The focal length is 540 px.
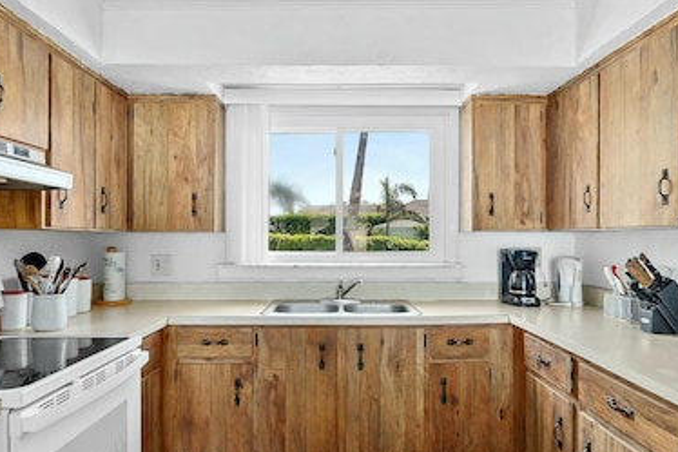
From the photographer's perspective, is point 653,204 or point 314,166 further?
point 314,166

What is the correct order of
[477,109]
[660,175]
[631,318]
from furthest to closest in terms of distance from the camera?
[477,109]
[631,318]
[660,175]

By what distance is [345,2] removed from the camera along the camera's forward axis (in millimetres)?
2563

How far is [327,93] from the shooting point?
319 centimetres

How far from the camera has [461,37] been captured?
258 cm

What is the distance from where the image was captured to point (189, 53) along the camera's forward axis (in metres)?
2.59

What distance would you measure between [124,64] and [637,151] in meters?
2.30

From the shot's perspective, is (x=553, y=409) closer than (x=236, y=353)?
Yes

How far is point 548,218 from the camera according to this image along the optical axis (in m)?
3.03

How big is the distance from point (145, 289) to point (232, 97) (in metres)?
1.25

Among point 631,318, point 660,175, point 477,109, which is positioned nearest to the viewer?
point 660,175

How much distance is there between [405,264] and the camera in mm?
3316

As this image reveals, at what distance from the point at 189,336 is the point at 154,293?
0.72 meters

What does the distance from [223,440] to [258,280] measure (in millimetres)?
957

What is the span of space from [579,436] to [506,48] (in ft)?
5.67

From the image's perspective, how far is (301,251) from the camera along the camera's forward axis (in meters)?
3.39

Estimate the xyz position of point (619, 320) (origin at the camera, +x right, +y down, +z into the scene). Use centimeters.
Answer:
(128, 43, 244)

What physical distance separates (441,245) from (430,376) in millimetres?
943

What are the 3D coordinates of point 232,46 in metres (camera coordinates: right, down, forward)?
(-0.50, -0.84, 2.59)

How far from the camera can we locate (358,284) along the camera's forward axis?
3200mm

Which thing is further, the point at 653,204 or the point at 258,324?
the point at 258,324

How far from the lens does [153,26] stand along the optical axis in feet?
8.53

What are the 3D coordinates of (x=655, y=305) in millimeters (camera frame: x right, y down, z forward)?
(1245, 315, 2095)
